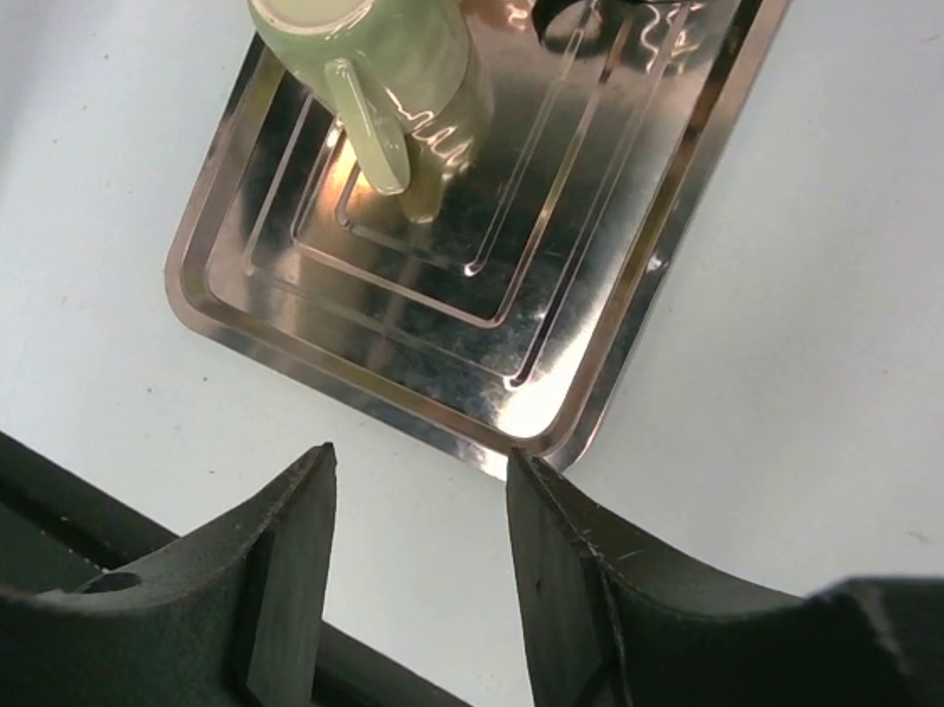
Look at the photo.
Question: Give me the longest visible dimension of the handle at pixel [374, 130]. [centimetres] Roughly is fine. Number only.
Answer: 6

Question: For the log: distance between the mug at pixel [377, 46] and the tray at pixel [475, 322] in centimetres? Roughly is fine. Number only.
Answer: 13

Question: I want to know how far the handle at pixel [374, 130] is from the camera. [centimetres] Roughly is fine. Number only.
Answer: 29

